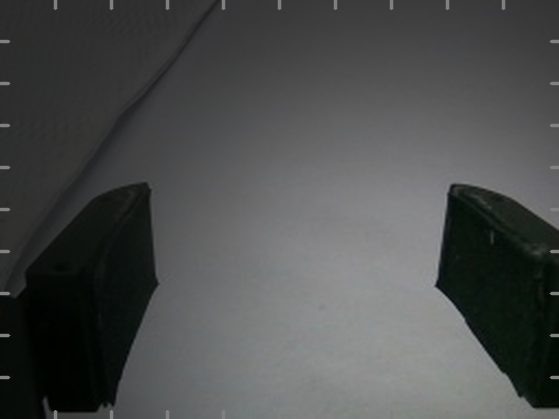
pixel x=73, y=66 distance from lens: 11.0in
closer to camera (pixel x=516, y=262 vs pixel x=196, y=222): pixel x=516, y=262
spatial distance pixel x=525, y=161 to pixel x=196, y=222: 5.3in
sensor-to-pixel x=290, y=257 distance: 6.8in
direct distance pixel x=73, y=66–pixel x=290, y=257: 7.7in
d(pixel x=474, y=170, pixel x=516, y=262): 4.7in
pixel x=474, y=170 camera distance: 7.5in
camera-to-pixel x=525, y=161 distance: 7.6in
